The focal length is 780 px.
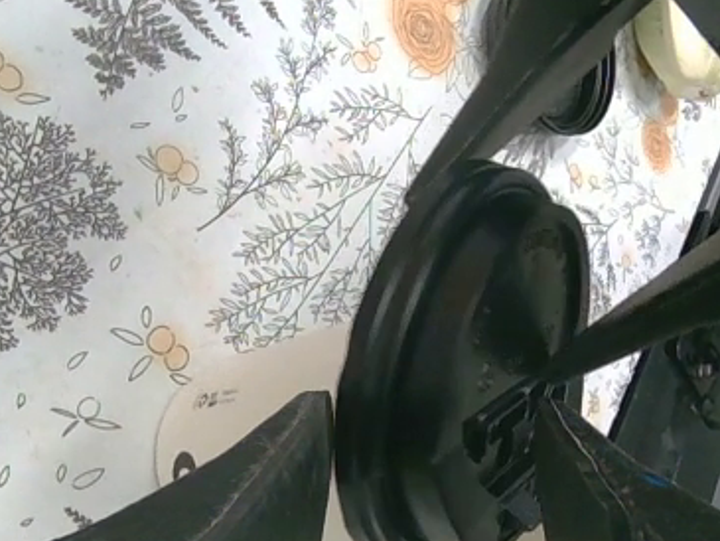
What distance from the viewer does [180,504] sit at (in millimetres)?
92

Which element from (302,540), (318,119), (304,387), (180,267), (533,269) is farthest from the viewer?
(318,119)

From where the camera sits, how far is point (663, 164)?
0.509m

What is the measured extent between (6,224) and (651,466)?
379 millimetres

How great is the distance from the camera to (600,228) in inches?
17.57

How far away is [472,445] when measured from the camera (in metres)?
0.154

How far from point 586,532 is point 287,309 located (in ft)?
0.683

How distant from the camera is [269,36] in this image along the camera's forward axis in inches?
12.06

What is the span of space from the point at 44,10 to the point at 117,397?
0.395 ft

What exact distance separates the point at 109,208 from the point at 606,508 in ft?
0.673

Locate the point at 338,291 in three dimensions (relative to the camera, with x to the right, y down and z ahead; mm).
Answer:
(-8, 9, 311)

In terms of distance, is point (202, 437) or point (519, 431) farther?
point (202, 437)

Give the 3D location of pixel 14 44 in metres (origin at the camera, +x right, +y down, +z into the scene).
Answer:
(-0.102, -0.066, 0.244)

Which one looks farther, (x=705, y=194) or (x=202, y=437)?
(x=705, y=194)

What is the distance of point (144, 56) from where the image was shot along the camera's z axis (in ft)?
0.888

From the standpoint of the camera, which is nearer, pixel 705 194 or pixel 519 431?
pixel 519 431

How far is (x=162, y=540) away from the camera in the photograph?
0.081 metres

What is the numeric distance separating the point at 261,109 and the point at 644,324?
0.191 meters

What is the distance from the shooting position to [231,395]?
0.232 meters

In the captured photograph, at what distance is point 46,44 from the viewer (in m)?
0.250

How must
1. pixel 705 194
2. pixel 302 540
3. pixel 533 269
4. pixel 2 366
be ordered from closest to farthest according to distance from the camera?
pixel 302 540, pixel 533 269, pixel 2 366, pixel 705 194

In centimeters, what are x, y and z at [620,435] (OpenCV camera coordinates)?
(15.2, 9.6, 43.6)

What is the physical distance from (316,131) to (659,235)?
28.1 centimetres
